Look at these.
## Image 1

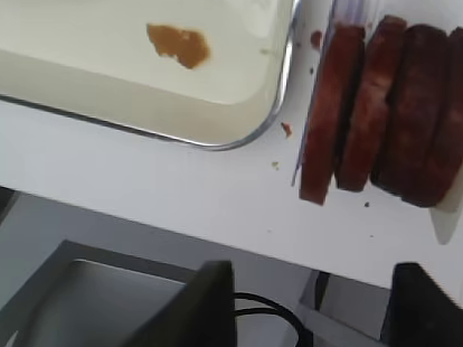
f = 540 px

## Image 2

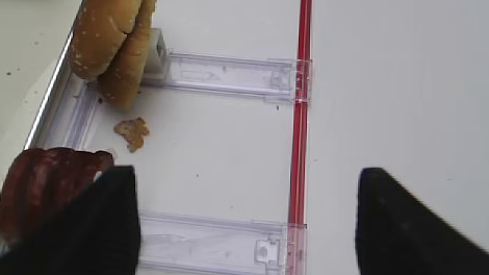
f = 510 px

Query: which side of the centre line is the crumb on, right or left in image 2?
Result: left
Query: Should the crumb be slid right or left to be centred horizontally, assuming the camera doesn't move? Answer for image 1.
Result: left
